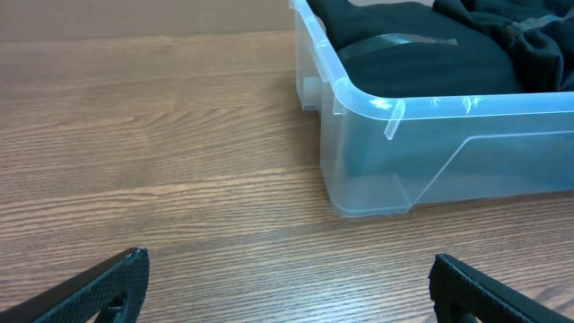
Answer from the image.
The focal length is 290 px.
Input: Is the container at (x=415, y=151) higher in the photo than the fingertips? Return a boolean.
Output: True
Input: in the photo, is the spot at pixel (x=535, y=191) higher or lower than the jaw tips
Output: Higher
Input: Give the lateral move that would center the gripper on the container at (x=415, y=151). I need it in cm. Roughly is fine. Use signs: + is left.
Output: -9
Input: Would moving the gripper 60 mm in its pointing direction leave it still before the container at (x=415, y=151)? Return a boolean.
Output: True
